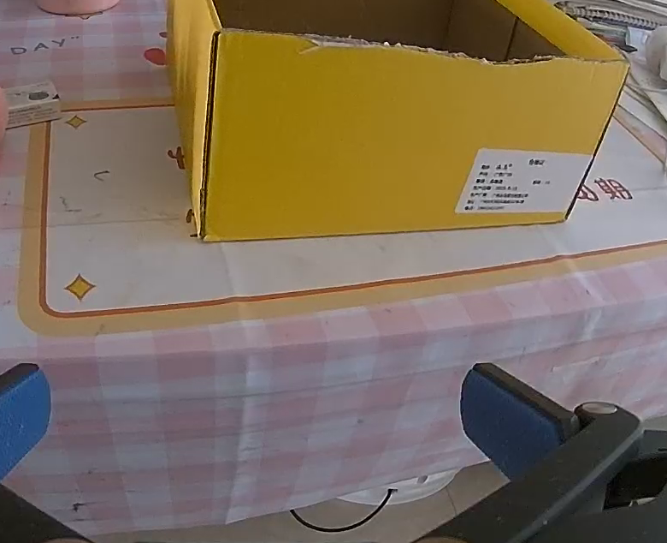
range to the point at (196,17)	31.6 cm.
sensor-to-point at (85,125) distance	39.6 cm.
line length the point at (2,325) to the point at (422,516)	94.1 cm.
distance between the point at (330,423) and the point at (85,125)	24.9 cm.
